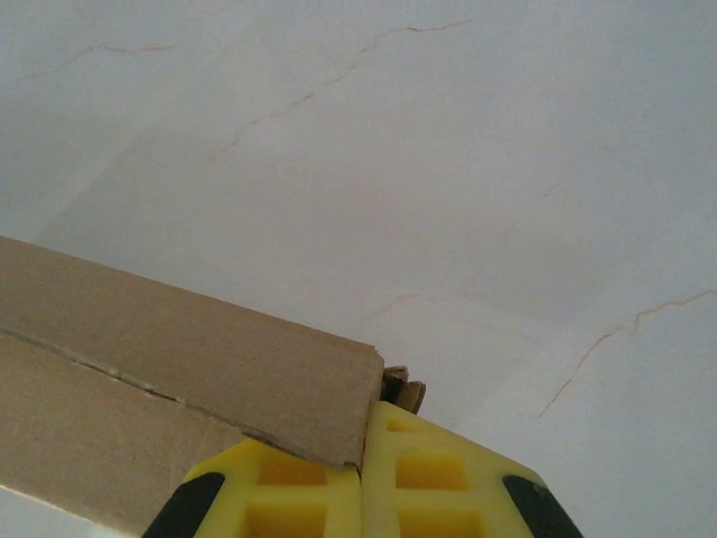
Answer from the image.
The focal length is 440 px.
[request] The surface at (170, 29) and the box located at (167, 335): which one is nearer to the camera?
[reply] the box located at (167, 335)
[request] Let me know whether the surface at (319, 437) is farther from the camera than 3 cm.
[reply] yep
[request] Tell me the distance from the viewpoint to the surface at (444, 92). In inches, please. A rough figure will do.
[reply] about 12 in
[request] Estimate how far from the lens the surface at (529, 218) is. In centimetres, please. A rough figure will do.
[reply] about 28 cm
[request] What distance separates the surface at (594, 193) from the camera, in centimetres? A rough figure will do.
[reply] about 28 cm
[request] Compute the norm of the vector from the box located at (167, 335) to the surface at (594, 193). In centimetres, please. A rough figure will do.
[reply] about 28 cm
